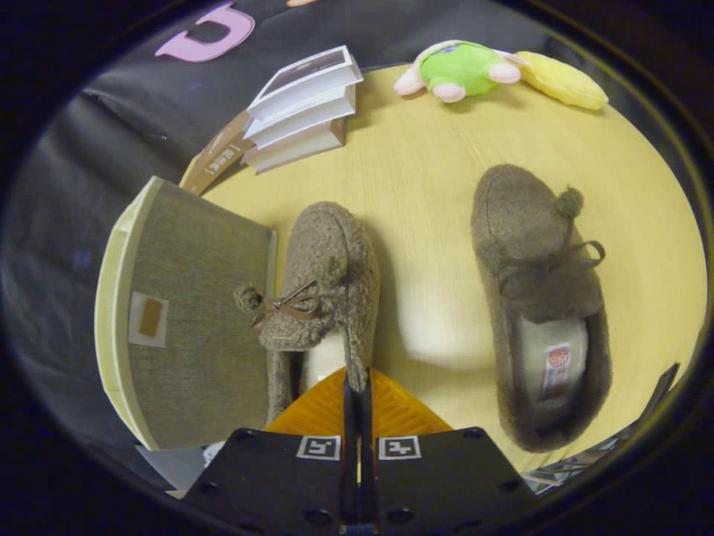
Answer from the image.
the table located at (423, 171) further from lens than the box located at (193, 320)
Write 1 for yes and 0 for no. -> 1
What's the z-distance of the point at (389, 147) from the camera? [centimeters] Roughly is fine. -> That's 28 centimeters.
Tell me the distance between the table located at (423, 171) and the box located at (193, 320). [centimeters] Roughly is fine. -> I get 28 centimeters.
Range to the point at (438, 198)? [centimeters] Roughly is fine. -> Around 22 centimeters.
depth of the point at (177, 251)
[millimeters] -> Its depth is about 165 millimeters.
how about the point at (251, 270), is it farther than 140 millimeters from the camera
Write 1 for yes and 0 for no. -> 1
